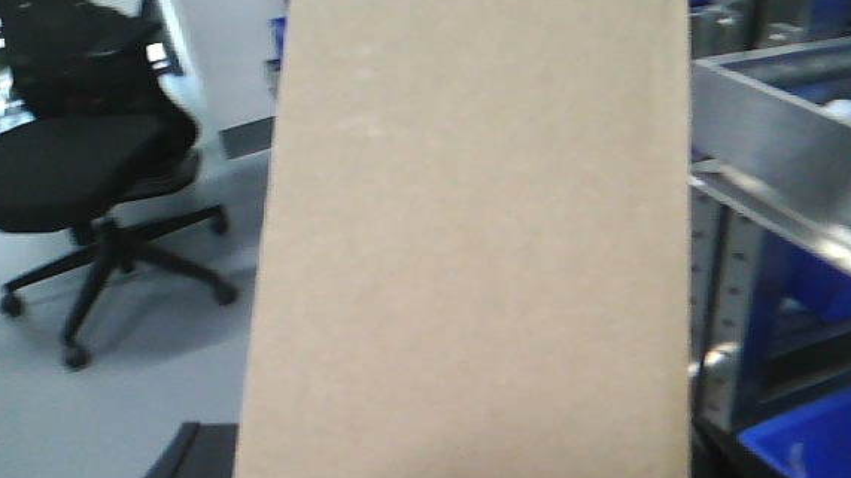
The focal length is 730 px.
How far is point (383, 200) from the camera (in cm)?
8.1
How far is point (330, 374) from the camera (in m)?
0.08
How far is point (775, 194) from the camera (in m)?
0.58
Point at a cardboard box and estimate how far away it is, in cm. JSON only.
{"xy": [464, 276], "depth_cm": 7.9}
